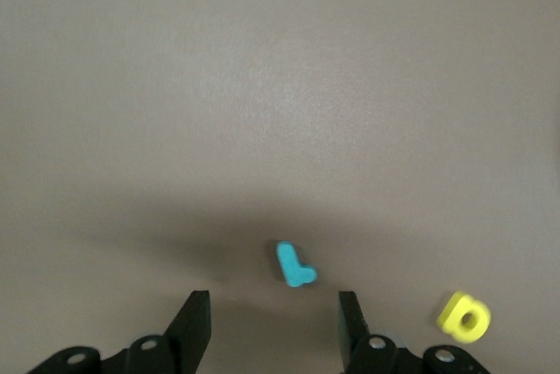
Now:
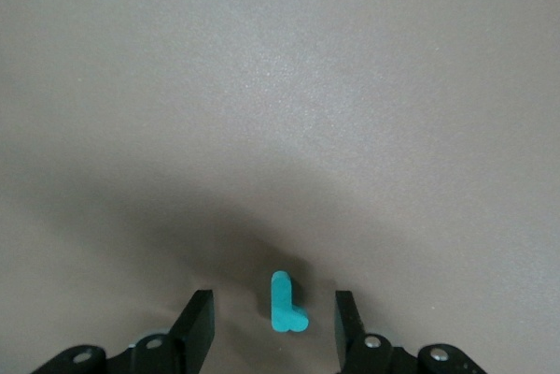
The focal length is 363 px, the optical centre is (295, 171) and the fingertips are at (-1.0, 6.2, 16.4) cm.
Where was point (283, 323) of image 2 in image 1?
[295, 280]
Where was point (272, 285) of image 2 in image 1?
[279, 252]
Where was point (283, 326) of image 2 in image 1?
[295, 282]
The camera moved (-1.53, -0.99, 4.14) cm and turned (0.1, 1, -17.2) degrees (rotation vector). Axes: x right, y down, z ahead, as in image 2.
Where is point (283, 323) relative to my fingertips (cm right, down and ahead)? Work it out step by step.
Match in image 1: (295, 280)
Lens distortion: small
Without the rotation = (295, 280) rotated by (-0.1, -1, 17.2) degrees = (256, 275)
Disparity in y = 275 - 323 = -48 px
Pixels from centre = 275 - 171 = 104 px
Depth = (focal length * move down - pixels from centre * move ahead) / disparity = (363 * (-0.99) - 104 * 4.14) / (-48) = (-359.37 - 430.56) / (-48) = -789.93 / (-48) = 16.5 cm
Right of the camera = (x - centre x) * depth / focal length = (283 - 295) * 16.5 / 363 = -0.5 cm
Down from the camera = (y - centre y) * depth / focal length = (323 - 171) * 16.5 / 363 = 6.9 cm
Offset = (right, down, depth) - fingertips = (-0.5, 6.9, 16.5) - (-1.0, 6.2, 16.4) = (0.5, 0.7, 0.1) cm
If I closed now, would that point be between the fingertips? yes
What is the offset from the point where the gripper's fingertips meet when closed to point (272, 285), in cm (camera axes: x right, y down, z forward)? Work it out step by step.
Match in image 1: (279, 252)
Lens distortion: small
Without the rotation = (279, 252) rotated by (-0.1, -1, 17.2) degrees = (249, 243)
Disparity in y = 243 - 285 = -42 px
Pixels from centre = 243 - 171 = 72 px
Depth = (focal length * move down - pixels from centre * move ahead) / disparity = (363 * (-0.99) - 72 * 4.14) / (-42) = (-359.37 - 298.08) / (-42) = -657.45 / (-42) = 15.7 cm
Right of the camera = (x - centre x) * depth / focal length = (272 - 295) * 15.7 / 363 = -1.0 cm
Down from the camera = (y - centre y) * depth / focal length = (285 - 171) * 15.7 / 363 = 4.9 cm
Offset = (right, down, depth) - fingertips = (-1.0, 4.9, 15.7) - (-1.0, 6.2, 16.4) = (0.0, -1.3, -0.7) cm
If I closed now, would that point be between the fingertips? maybe
